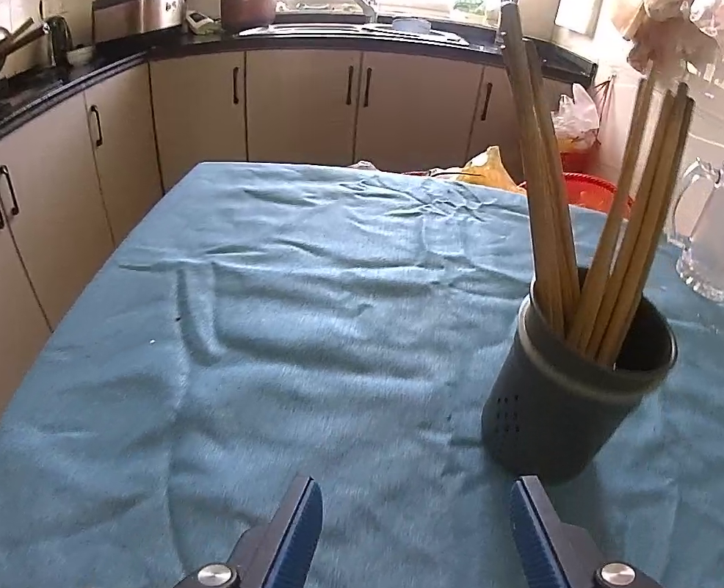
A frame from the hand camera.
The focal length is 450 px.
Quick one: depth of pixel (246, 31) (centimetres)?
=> 138.2 centimetres
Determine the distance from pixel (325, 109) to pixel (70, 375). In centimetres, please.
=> 128.5 centimetres
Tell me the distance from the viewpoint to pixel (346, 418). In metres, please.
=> 0.259 metres
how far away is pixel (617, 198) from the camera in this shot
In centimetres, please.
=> 21.4 centimetres
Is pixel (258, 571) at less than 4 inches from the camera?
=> yes
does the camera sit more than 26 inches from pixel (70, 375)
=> no
